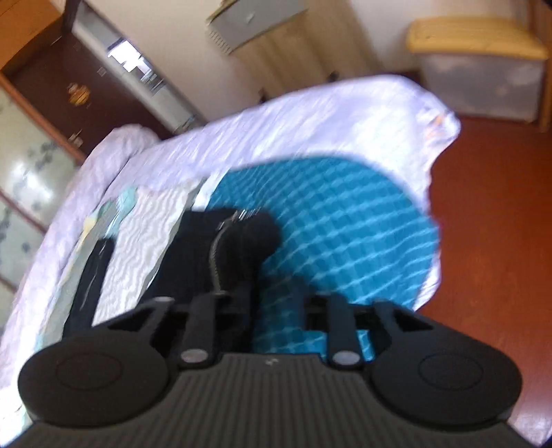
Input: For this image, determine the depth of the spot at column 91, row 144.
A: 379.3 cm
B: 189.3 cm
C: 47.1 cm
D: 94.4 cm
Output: B
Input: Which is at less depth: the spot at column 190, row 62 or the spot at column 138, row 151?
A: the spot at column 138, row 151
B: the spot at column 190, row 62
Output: A
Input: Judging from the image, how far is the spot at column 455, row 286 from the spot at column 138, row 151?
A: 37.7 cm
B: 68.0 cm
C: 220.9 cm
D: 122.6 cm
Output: D
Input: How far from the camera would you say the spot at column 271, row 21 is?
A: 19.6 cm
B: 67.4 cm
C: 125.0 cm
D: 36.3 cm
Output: B
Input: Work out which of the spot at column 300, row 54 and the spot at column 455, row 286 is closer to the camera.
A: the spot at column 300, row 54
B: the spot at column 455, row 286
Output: B
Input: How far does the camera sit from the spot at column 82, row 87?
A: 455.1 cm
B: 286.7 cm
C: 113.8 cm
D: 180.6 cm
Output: D
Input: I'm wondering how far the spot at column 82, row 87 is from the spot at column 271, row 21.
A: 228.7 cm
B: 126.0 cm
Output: A
